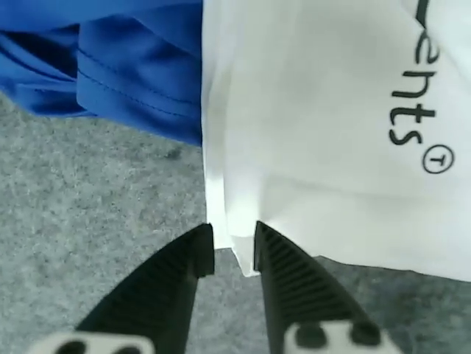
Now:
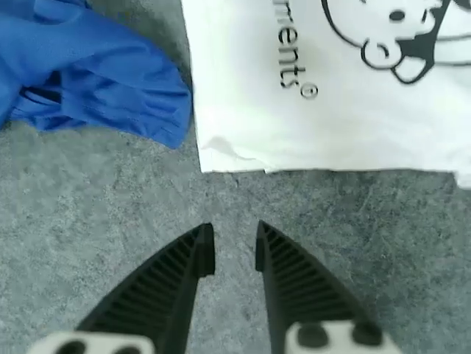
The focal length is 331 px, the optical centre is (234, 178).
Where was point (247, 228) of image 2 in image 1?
hidden
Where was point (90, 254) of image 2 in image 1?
[90, 295]
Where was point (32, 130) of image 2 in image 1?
[6, 96]
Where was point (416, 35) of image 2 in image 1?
out of view
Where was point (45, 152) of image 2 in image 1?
[28, 137]
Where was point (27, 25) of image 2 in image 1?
out of view
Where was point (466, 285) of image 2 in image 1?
out of view
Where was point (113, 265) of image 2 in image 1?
hidden
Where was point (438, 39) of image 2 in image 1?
out of view
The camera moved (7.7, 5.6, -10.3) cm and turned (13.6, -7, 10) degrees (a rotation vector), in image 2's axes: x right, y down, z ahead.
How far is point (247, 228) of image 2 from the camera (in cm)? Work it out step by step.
Match in image 1: hidden, so can't triangulate
Estimated depth ≈ 26.1 cm
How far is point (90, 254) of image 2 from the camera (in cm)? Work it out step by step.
Match in image 1: (90, 295)
Lens distortion: small
Corrected for the turn = (90, 295) rotated by (-13.6, 7, -10) degrees = (152, 409)
Disparity in y = 409 - 254 = 155 px
Pixels from centre = 409 - 178 = 231 px
Depth = (focal length · move down - pixels from centre · move ahead) / disparity = (331 · 5.6 - 231 · (-10.3)) / 155 = (1853.6 - (-2379.3)) / 155 = 4232.9 / 155 = 27.3 cm
